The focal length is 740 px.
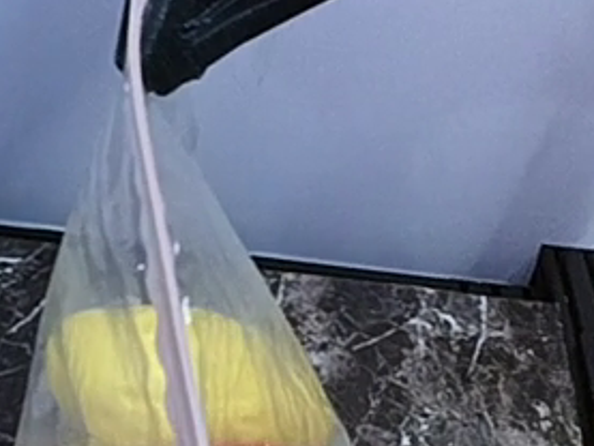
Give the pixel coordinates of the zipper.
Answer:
(179,427)

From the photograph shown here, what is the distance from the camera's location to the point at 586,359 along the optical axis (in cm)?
53.8

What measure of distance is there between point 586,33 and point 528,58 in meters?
0.053

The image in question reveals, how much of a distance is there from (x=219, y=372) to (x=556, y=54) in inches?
17.33

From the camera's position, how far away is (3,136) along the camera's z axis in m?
0.655

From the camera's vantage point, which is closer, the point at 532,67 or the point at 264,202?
the point at 532,67

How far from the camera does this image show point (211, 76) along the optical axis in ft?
1.984

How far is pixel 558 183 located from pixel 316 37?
0.822ft

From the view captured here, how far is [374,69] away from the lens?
0.590 meters

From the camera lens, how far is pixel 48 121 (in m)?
0.641

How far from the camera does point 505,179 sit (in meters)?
0.635

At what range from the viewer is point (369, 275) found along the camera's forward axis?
682 mm

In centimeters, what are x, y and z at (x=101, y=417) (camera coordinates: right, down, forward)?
(-6.3, 6.5, 23.1)

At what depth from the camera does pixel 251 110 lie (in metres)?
0.619

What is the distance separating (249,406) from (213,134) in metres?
0.412

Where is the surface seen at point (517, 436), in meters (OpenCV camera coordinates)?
(0.158, 0.145, 0.487)

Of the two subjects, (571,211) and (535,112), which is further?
(571,211)

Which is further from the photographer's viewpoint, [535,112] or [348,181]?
[348,181]
